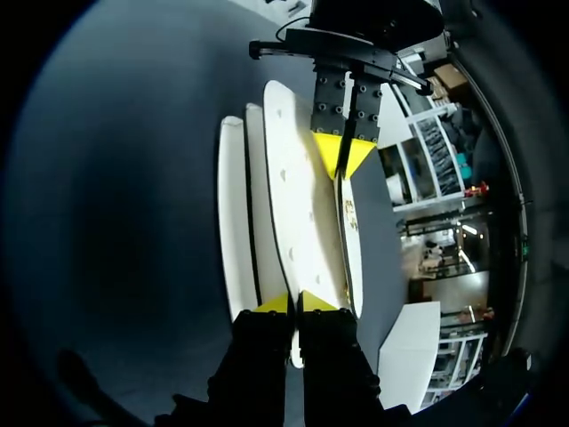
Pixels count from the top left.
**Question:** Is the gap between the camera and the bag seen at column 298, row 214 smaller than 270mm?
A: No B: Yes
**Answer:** B: Yes

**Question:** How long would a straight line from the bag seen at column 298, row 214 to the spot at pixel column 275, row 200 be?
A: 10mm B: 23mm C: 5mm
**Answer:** B: 23mm

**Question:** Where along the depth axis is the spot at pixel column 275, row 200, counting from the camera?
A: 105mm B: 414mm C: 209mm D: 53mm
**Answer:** A: 105mm

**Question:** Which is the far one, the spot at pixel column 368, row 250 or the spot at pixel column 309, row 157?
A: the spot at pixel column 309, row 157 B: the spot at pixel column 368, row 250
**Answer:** B: the spot at pixel column 368, row 250

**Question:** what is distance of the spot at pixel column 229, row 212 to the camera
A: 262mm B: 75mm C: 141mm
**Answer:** C: 141mm

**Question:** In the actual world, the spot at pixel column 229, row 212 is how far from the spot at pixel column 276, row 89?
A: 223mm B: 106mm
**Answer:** B: 106mm

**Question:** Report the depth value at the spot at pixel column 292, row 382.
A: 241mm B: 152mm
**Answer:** B: 152mm

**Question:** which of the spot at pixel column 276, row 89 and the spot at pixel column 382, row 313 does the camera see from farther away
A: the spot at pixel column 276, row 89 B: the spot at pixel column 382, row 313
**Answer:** B: the spot at pixel column 382, row 313

